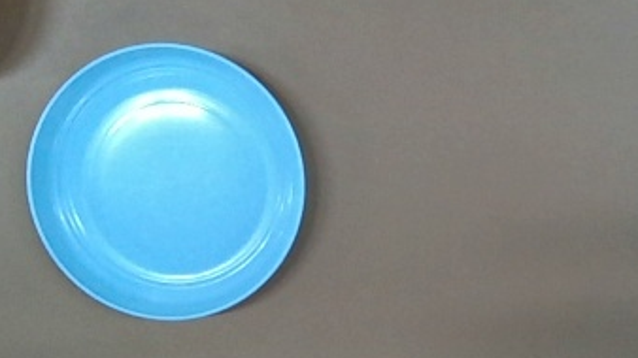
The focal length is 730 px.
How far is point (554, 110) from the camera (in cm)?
53.1
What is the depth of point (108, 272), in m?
0.538
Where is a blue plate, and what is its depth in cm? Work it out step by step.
Location: (163, 161)
Opposite edges: (67, 83), (265, 280)
Apparent size = sqrt((265 - 67)^2 + (280 - 83)^2) = 279 px
Actual size ≈ 19.8 cm
Distance = focal length * actual size / apparent size = 730 * 19.8 / 279 = 51.8 cm
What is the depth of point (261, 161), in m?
0.533
